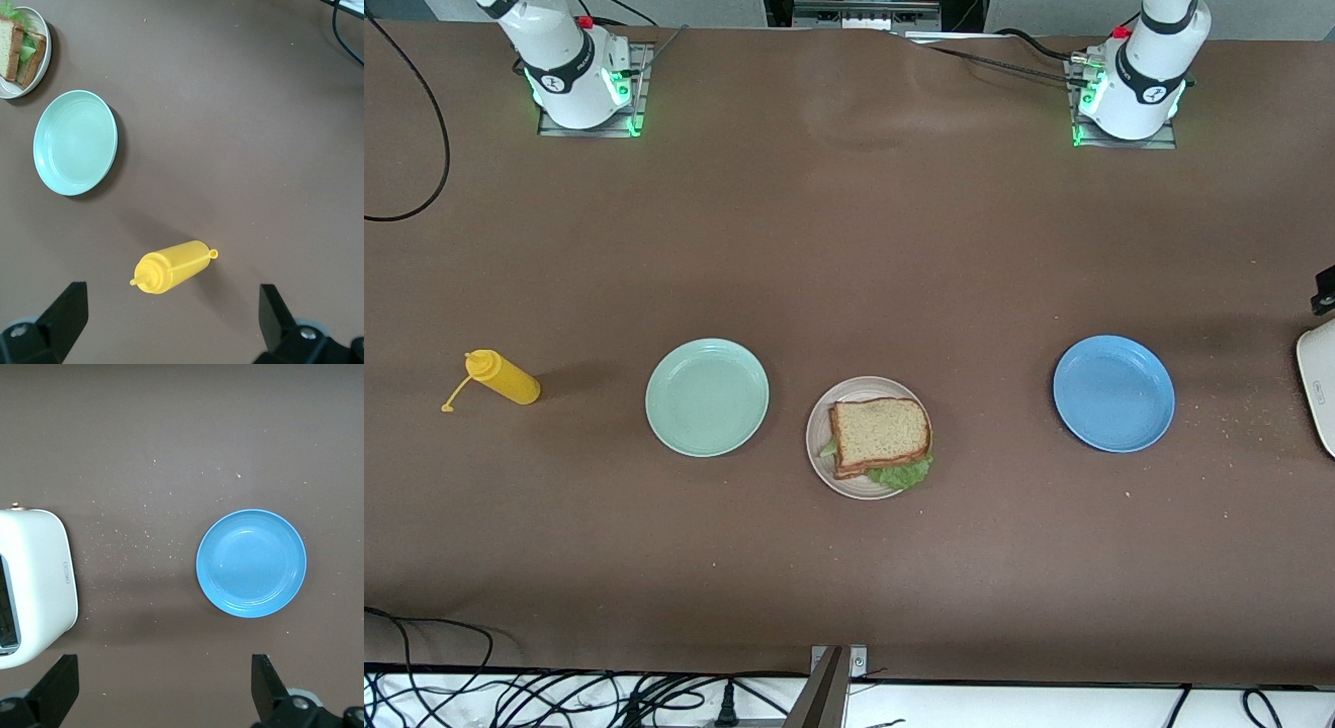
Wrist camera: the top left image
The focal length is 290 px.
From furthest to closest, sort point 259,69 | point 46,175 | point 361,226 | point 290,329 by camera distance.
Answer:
point 46,175, point 259,69, point 361,226, point 290,329

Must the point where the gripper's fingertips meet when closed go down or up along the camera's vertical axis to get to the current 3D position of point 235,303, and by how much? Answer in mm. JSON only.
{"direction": "down", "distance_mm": 120}

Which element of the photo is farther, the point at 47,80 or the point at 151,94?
the point at 47,80

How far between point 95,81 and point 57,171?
0.625ft

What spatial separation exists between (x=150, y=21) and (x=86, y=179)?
31.1 cm

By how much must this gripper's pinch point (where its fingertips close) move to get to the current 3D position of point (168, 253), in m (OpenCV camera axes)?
(-0.012, 0.025, 0.188)

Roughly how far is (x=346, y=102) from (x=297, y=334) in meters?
0.381

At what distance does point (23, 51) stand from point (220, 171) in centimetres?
47.8

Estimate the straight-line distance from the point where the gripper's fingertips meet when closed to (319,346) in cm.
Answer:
8.5

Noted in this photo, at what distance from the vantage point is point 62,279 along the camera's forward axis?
0.576 meters

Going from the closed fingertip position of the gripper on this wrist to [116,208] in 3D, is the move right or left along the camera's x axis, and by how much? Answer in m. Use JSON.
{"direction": "left", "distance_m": 0.114}

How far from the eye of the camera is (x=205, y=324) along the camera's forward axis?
0.451 meters

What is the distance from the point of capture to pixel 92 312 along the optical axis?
542 mm

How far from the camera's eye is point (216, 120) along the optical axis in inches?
18.39

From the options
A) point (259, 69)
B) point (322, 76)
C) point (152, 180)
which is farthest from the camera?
point (152, 180)

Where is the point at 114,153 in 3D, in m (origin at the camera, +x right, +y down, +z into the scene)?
(-0.117, -0.050, 0.520)

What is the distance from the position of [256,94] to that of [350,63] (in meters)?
0.133

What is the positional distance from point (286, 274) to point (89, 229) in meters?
0.357

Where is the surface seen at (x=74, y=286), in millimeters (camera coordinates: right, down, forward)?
(-52, 51, 144)

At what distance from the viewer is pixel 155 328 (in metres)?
0.486

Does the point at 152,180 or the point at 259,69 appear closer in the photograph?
the point at 259,69

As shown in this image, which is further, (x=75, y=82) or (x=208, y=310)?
(x=75, y=82)

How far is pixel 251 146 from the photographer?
441 mm

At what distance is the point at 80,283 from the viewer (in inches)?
5.81

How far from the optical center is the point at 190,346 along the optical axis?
1.504 ft

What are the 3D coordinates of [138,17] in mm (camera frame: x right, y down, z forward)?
(-80, -304, 545)

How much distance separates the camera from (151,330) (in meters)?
0.490
